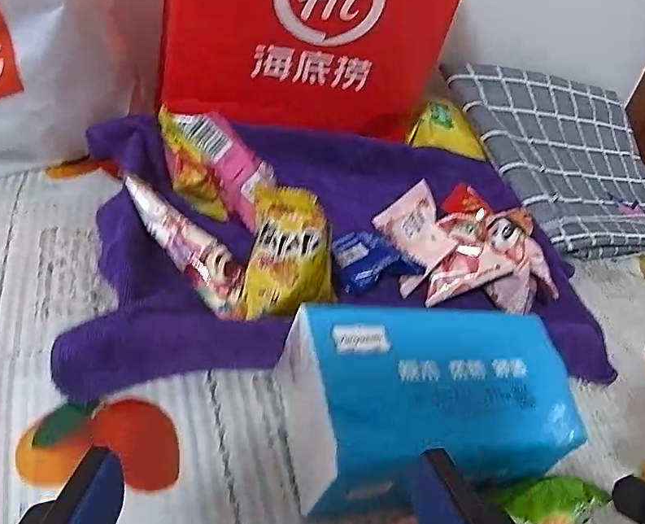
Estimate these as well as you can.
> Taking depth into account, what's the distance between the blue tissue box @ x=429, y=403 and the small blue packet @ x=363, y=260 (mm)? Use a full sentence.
distance from the blue tissue box @ x=429, y=403 to the small blue packet @ x=363, y=260 is roughly 134 millimeters
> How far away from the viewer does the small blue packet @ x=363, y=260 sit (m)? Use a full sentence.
The small blue packet @ x=363, y=260 is at a depth of 0.331 meters.
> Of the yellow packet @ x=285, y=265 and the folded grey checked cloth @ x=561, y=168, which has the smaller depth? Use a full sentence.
Between the yellow packet @ x=285, y=265 and the folded grey checked cloth @ x=561, y=168, the one more in the foreground is the yellow packet.
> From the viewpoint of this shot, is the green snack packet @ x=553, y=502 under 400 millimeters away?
yes
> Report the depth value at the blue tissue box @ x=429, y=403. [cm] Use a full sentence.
From where the picture was taken, the blue tissue box @ x=429, y=403 is about 21.5 centimeters away.
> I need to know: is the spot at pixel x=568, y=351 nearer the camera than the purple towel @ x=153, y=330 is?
no
